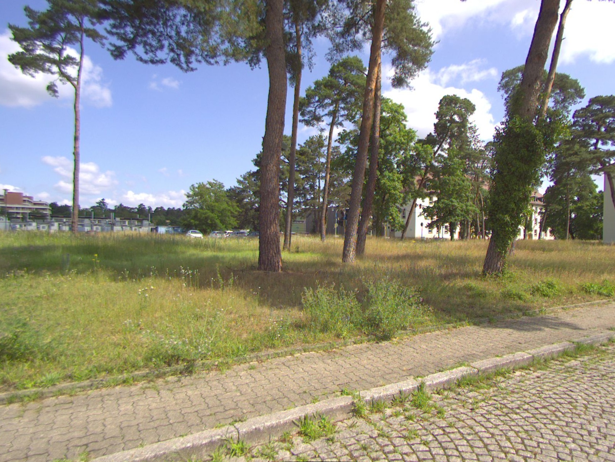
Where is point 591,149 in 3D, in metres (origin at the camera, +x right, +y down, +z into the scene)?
(33.34, -9.17, 43.39)

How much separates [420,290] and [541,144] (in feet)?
17.0

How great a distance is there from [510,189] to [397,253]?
933 cm

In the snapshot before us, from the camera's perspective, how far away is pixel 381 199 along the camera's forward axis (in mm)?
48775

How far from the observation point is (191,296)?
7156mm

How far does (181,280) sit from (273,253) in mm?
2800

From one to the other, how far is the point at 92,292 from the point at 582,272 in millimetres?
12790

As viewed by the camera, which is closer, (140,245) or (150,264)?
(150,264)

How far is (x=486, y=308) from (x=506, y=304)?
0.61 m

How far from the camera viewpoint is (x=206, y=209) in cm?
6428

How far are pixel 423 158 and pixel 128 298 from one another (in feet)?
149

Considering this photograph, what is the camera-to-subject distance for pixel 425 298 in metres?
7.28

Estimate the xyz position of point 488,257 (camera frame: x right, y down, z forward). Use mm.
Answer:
(4860, 687, 9982)

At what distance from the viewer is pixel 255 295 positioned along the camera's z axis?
7528 millimetres

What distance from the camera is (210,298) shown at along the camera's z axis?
6774 mm

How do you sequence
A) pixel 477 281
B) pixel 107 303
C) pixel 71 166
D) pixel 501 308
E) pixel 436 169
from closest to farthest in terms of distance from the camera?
1. pixel 107 303
2. pixel 501 308
3. pixel 477 281
4. pixel 71 166
5. pixel 436 169

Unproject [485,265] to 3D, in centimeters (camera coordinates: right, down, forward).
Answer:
(479, 89, 1004)

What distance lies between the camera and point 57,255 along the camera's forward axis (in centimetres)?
1326

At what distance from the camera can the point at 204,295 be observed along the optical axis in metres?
6.93

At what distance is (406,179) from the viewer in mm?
47409

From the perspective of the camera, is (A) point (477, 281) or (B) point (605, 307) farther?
(A) point (477, 281)

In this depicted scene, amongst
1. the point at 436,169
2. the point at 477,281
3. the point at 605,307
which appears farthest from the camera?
the point at 436,169
